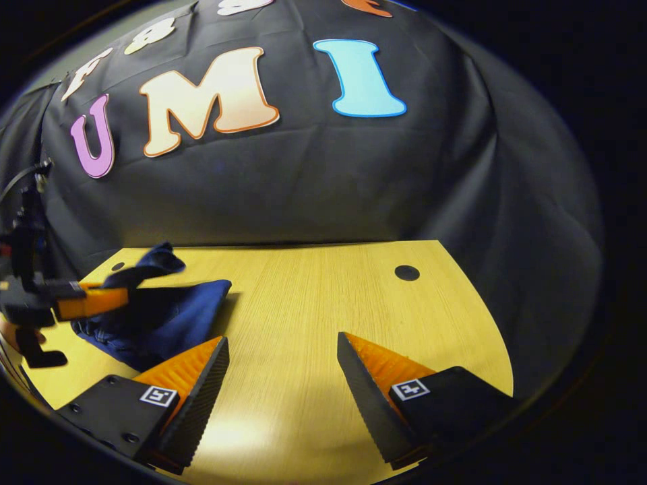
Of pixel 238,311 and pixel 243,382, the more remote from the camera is pixel 238,311.
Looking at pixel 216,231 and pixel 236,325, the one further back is pixel 216,231.
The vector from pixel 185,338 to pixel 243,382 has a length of 118 millimetres.
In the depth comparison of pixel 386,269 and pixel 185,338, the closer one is pixel 185,338.
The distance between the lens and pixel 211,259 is 541 millimetres.
